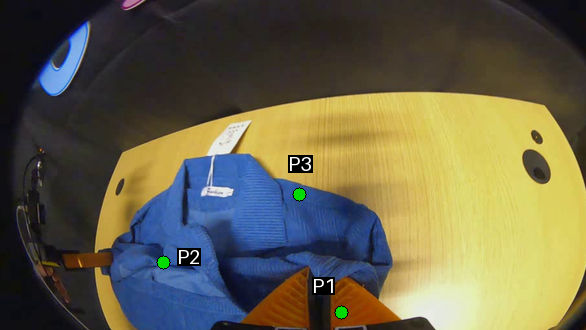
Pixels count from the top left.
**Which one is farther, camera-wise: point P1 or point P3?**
point P3

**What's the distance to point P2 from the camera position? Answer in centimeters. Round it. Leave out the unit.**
22

